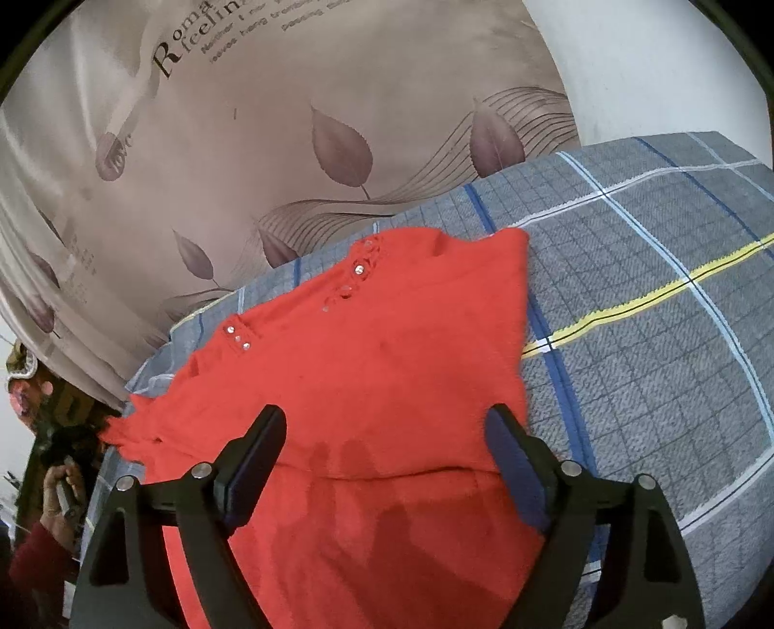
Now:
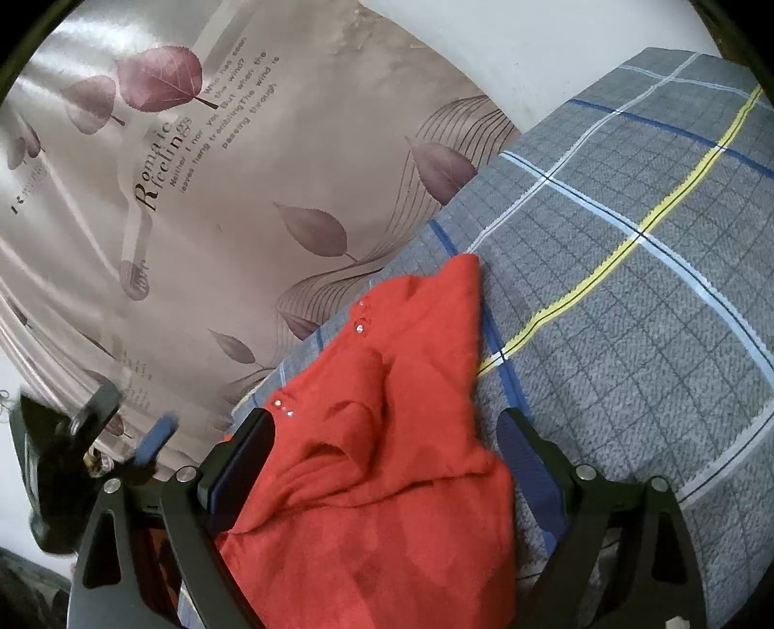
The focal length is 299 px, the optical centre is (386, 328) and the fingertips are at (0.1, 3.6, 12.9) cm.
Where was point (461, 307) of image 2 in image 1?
[514, 281]
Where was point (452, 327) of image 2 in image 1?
[503, 300]
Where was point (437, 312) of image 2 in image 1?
[480, 279]
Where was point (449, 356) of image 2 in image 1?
[497, 329]
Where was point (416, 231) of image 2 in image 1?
[444, 189]
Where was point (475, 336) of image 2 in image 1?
[525, 316]
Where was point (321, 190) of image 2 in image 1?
[368, 112]
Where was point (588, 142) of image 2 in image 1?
[651, 182]
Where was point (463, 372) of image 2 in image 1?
[513, 350]
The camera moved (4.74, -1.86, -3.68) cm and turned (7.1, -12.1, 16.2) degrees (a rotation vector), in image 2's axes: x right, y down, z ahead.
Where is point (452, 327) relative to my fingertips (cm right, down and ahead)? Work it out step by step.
Same point in image 1: (503, 300)
Lens distortion: small
With the camera's turn undone = (503, 300) rotated by (-7.1, 12.1, -16.2) degrees = (572, 292)
Parallax in x = 572 − 452 = 120 px
Pixels from centre = 572 − 386 = 186 px
Depth = (focal length × move right − pixels from centre × move ahead) ÷ parallax = (299 × 4.74 − 186 × (-3.68)) ÷ 120 = (1417.26 − (-684.48)) ÷ 120 = 2101.74 ÷ 120 = 17.5 cm
Right of the camera = (x − centre x) × depth ÷ focal length = (452 − 386) × 17.5 ÷ 299 = 3.9 cm
Down from the camera = (y − centre y) × depth ÷ focal length = (327 − 328) × 17.5 ÷ 299 = -0.1 cm
Offset = (right, down, depth) − fingertips = (3.9, -0.1, 17.5) − (0.1, 3.6, 12.9) = (3.8, -3.7, 4.6) cm
Is that point where the fingertips would close? no
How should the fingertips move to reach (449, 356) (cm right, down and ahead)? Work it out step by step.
Same point in image 1: (497, 329)
Lens distortion: small
With the camera's turn undone = (497, 329) rotated by (-7.1, 12.1, -16.2) degrees = (576, 324)
Parallax in x = 576 − 449 = 127 px
Pixels from centre = 576 − 386 = 190 px
Depth = (focal length × move right − pixels from centre × move ahead) ÷ parallax = (299 × 4.74 − 190 × (-3.68)) ÷ 127 = (1417.26 − (-699.2)) ÷ 127 = 2116.46 ÷ 127 = 16.7 cm
Right of the camera = (x − centre x) × depth ÷ focal length = (449 − 386) × 16.7 ÷ 299 = 3.5 cm
Down from the camera = (y − centre y) × depth ÷ focal length = (356 − 328) × 16.7 ÷ 299 = 1.6 cm
Offset = (right, down, depth) − fingertips = (3.5, 1.6, 16.7) − (0.1, 3.6, 12.9) = (3.4, -2.0, 3.8) cm
Is that point where the fingertips would close? no
